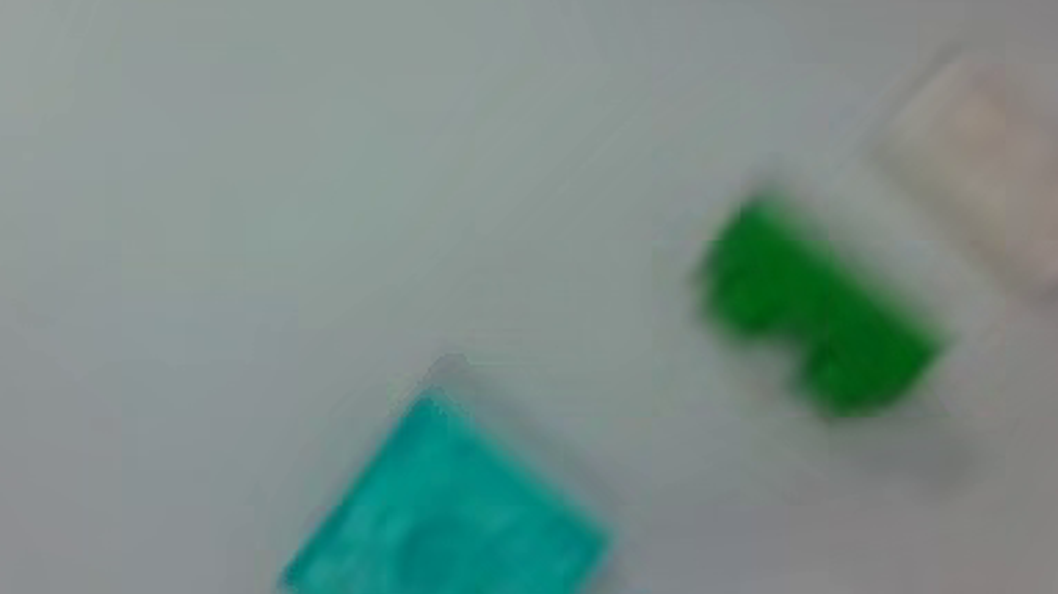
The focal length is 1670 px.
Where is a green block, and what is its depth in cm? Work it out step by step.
Location: (816, 313)
Edge pixels: (718, 235), (905, 394)
Apparent size = sqrt((905 - 718)^2 + (394 - 235)^2) = 245 px
Physical size: about 3.1 cm
Distance = focal length * physical size / apparent size = 1670 * 3.1 / 245 = 21.1 cm
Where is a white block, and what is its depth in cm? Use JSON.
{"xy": [1004, 175], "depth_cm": 23.4}
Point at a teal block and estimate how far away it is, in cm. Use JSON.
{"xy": [443, 559], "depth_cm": 22.1}
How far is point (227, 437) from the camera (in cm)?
23.4
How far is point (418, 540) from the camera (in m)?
0.222
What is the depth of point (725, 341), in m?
0.234
